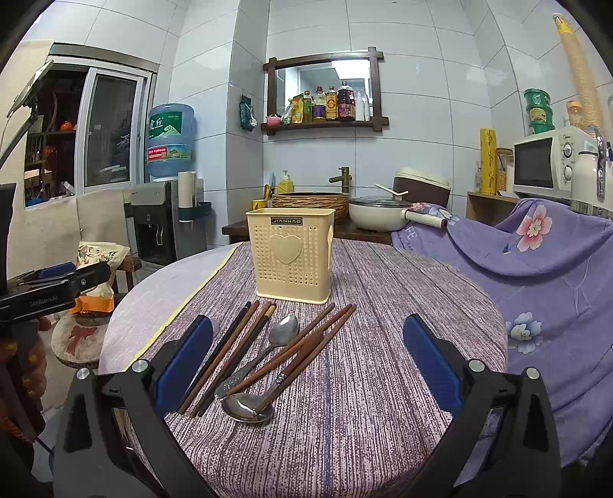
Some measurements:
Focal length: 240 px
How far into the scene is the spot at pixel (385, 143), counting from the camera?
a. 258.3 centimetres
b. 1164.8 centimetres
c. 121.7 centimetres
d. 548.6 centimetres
c
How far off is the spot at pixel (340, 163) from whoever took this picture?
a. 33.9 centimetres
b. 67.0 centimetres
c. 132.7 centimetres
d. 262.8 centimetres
c
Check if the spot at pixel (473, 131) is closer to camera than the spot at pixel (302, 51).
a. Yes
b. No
a
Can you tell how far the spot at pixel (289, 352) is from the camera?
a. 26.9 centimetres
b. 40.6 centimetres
a
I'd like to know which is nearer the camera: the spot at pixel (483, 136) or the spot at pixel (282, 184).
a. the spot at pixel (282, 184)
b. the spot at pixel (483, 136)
b
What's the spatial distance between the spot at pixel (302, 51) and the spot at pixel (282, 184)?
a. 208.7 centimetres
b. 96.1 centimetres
b
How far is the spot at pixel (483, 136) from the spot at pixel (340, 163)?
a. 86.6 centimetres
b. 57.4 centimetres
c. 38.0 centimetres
a
